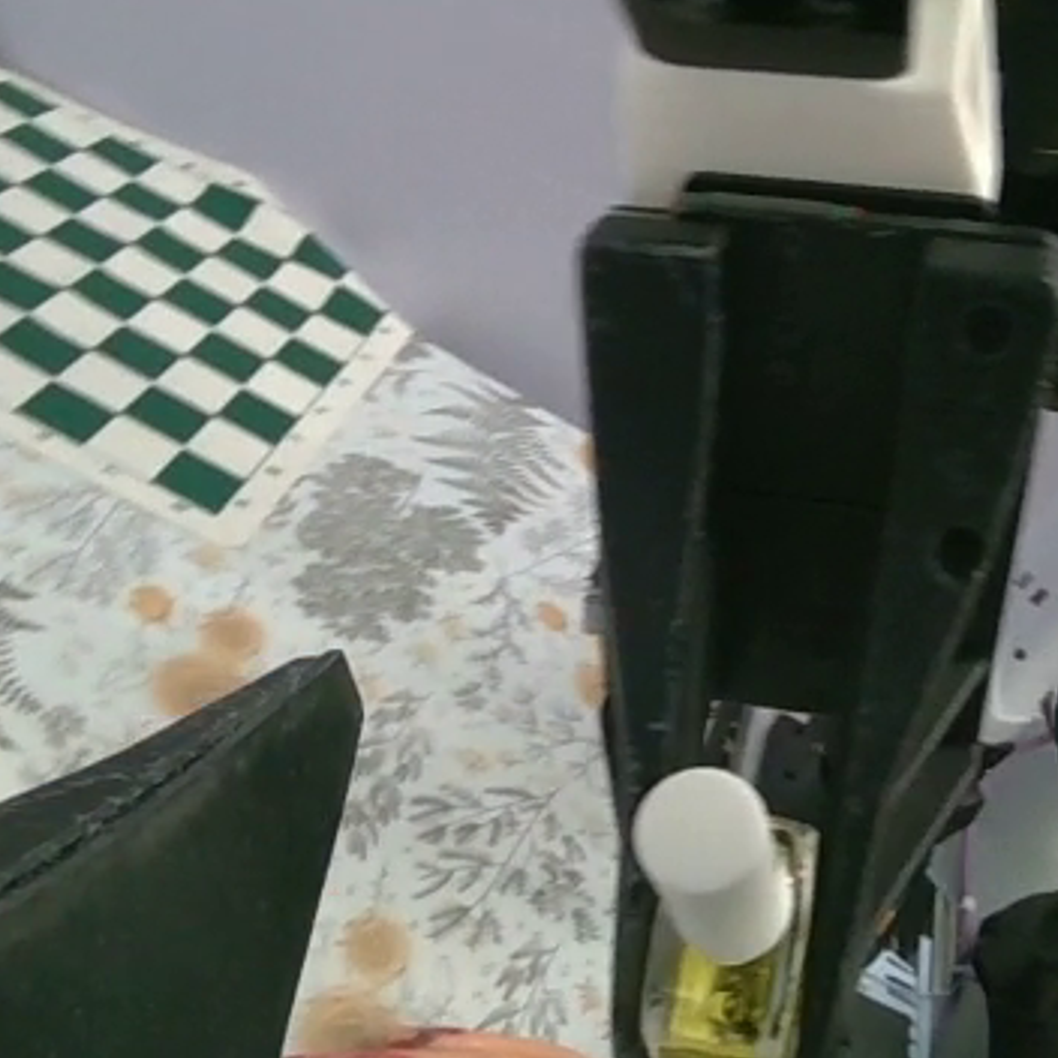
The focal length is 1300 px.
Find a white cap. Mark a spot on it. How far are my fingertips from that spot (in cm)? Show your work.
Where the fingertips would meet: pixel (693, 688), depth ≈ 14.9 cm
White cap: pixel (701, 834), depth ≈ 15.1 cm
Ahead = object depth - fingertip depth = 15.1 - 14.9 = 0.2 cm
Right of the fingertips ≈ 0.1 cm
Down from the fingertips ≈ 1.7 cm
Total distance = √(ahead² + right² + down²) = √(0.2² + 0.1² + 1.7²) = 1.7 cm
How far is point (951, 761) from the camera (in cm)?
23.3
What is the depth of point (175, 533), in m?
0.64
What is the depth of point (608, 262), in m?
0.19
